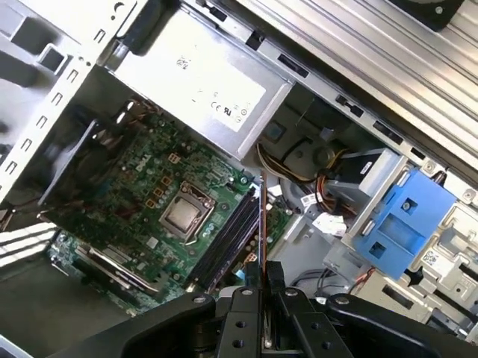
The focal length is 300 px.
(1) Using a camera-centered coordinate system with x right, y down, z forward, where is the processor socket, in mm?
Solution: (-65, 34, 387)
